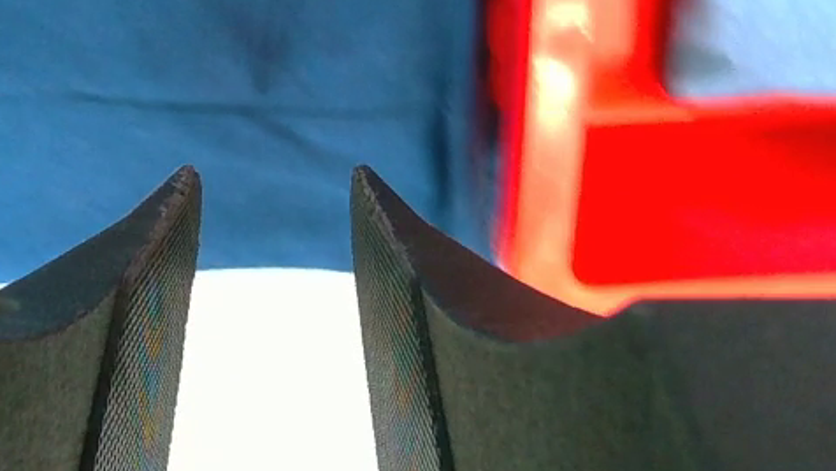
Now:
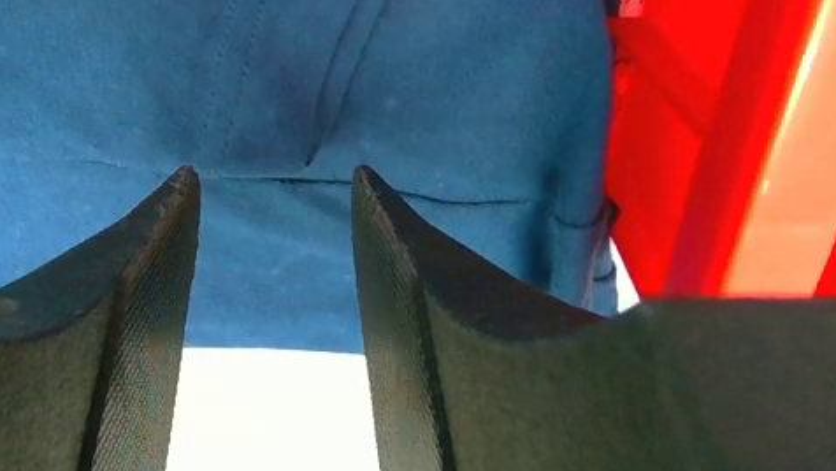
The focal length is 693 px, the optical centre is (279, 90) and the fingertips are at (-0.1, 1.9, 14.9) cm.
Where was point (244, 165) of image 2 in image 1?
[209, 95]
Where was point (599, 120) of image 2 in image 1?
[472, 36]
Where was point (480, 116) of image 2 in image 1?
[386, 39]
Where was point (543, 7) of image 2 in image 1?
out of view
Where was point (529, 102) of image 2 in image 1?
[421, 24]
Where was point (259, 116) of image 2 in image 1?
[217, 51]
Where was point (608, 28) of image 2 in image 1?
out of view
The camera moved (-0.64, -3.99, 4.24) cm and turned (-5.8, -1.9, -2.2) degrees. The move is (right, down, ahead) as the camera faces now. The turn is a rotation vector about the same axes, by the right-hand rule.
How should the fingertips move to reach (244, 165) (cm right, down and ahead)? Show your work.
Same point in image 1: (209, 95)
Lens distortion: small
Corrected for the turn = (209, 95) rotated by (5.8, 1.9, 2.2) degrees = (233, 22)
Parallax in y = 22 - 165 = -143 px
Pixels from centre = 22 - 90 = -68 px
Depth = (focal length × move down - pixels from centre × move ahead) / parallax = (693 × (-3.99) - (-68) × 4.24) / (-143) = (-2765.07 - (-288.32)) / (-143) = -2476.75 / (-143) = 17.3 cm
Right of the camera = (x - centre x) × depth / focal length = (244 - 279) × 17.3 / 693 = -0.9 cm
Down from the camera = (y - centre y) × depth / focal length = (165 - 90) × 17.3 / 693 = 1.9 cm
From the fingertips = (right, down, depth) - fingertips = (-0.9, 1.9, 17.3) - (-0.1, 1.9, 14.9) = (-0.8, 0.0, 2.4) cm
Between the fingers? no
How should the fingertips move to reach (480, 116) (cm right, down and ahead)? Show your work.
Same point in image 1: (386, 39)
Lens distortion: small
Corrected for the turn = (386, 39) rotated by (5.8, 1.9, 2.2) degrees = (414, -28)
Parallax in y = -28 - 116 = -144 px
Pixels from centre = -28 - 90 = -118 px
Depth = (focal length × move down - pixels from centre × move ahead) / parallax = (693 × (-3.99) - (-118) × 4.24) / (-144) = (-2765.07 - (-500.32)) / (-144) = -2264.75 / (-144) = 15.7 cm
Right of the camera = (x - centre x) × depth / focal length = (480 - 279) × 15.7 / 693 = 4.6 cm
Down from the camera = (y - centre y) × depth / focal length = (116 - 90) × 15.7 / 693 = 0.6 cm
From the fingertips = (right, down, depth) - fingertips = (4.6, 0.6, 15.7) - (-0.1, 1.9, 14.9) = (4.7, -1.3, 0.8) cm
Between the fingers? no
